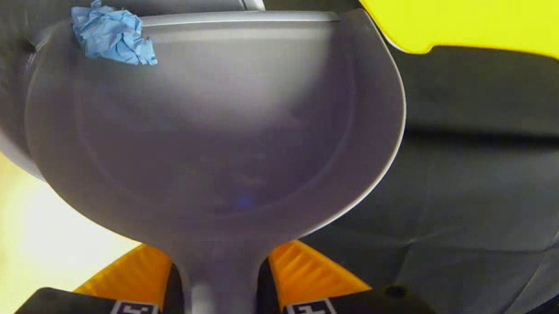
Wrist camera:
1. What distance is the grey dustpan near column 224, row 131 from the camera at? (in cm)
I'd estimate 16.9 centimetres.
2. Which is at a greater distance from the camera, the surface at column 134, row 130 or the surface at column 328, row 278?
The surface at column 134, row 130 is the farther one.
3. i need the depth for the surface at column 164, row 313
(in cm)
The surface at column 164, row 313 sits about 7.5 centimetres away.
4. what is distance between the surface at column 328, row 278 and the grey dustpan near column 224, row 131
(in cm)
I'd say 11.0 centimetres.
